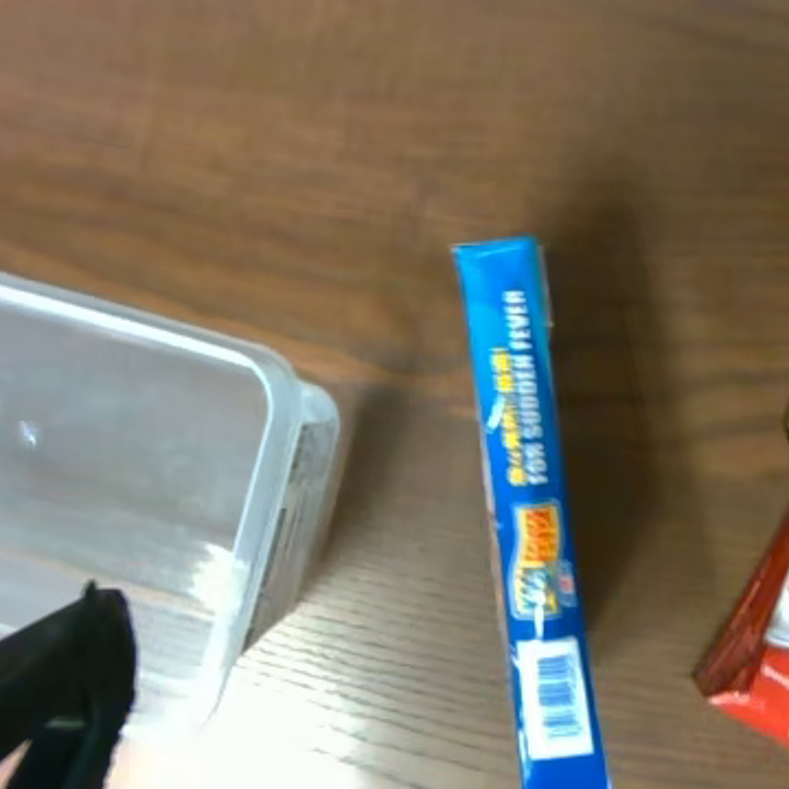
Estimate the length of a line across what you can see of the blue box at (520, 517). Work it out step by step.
Physical span ~ 2.2 cm
Edges: (491, 521), (565, 512)
Span in the image = sqrt((565 - 491)**2 + (521 - 512)**2) = 75 px
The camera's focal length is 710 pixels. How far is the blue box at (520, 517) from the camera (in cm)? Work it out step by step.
Depth = focal length * physical span / span in the image = 710 * 2.2 / 75 = 20.8 cm
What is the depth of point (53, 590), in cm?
33.5
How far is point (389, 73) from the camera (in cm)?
33.5
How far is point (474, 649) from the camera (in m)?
0.31
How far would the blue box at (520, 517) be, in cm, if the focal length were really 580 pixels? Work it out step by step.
Depth = focal length * physical span / span in the image = 580 * 2.2 / 75 = 17.0 cm
